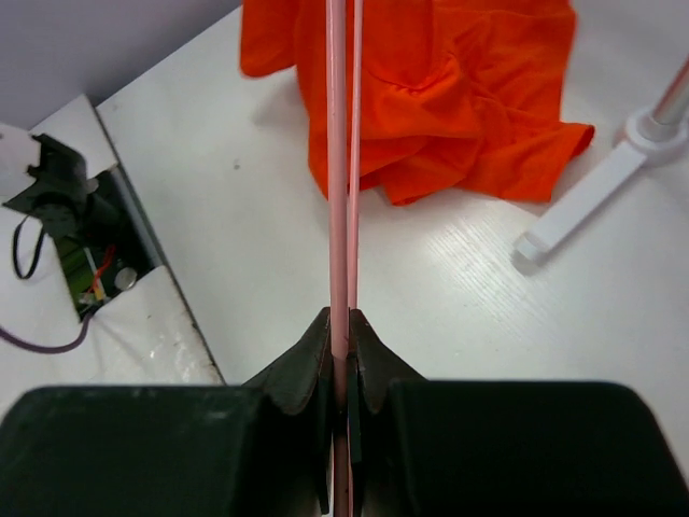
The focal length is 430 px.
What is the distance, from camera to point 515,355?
392mm

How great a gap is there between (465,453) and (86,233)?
0.59 meters

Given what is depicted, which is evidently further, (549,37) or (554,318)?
(549,37)

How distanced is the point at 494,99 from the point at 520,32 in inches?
4.28

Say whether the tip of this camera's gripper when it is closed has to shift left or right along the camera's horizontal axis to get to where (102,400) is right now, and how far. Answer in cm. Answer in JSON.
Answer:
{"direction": "left", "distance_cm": 1.9}

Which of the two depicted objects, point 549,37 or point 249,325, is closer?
point 249,325

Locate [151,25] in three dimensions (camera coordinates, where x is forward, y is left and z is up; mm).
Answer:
(675, 305, 372)

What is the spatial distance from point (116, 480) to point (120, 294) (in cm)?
56.6

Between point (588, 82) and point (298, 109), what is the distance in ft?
1.16

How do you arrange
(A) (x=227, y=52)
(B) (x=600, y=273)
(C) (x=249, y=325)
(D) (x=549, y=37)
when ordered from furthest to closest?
(A) (x=227, y=52) > (D) (x=549, y=37) > (C) (x=249, y=325) > (B) (x=600, y=273)

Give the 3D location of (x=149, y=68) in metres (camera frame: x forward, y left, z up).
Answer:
(0.720, 0.329, 0.323)

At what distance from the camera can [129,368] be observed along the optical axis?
19.20 inches

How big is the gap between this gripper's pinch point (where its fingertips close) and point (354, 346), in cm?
4.6

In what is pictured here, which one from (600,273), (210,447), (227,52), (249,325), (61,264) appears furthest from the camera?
(227,52)

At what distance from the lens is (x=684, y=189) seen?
0.41 m

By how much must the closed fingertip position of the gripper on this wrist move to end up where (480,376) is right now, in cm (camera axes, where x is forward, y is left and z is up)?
(24.4, -13.0, -9.0)

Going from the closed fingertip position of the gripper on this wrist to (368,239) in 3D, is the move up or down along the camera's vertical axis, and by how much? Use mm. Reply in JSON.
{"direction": "up", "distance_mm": 40}

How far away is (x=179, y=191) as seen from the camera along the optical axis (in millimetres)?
573

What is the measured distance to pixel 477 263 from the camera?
0.43 metres

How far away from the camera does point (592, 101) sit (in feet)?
1.54

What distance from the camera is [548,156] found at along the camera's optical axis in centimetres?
41.3

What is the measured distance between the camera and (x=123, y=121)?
656 millimetres

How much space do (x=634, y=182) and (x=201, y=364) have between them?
1.616 feet

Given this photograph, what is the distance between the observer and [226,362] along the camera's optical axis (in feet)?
1.51

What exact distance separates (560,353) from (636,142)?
0.22 metres

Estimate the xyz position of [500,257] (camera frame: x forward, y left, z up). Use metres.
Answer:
(0.431, -0.162, -0.001)

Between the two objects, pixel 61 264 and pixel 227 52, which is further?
pixel 227 52
